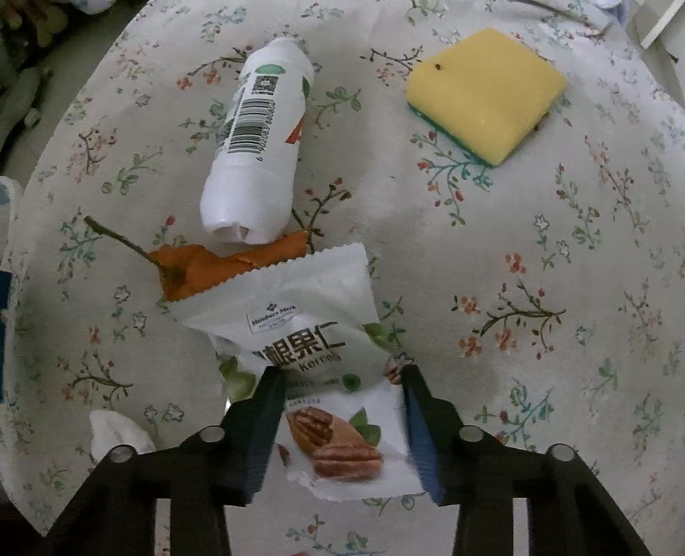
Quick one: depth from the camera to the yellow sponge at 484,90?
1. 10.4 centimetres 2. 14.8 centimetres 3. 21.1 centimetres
1.
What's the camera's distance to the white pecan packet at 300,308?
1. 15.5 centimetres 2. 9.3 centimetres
2.
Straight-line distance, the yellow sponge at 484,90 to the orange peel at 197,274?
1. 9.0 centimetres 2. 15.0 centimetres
2.
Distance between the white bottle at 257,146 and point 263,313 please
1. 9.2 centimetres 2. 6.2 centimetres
2.
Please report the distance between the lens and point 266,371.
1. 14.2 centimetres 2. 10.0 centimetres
2.
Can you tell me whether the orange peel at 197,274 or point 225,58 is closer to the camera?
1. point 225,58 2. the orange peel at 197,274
2.
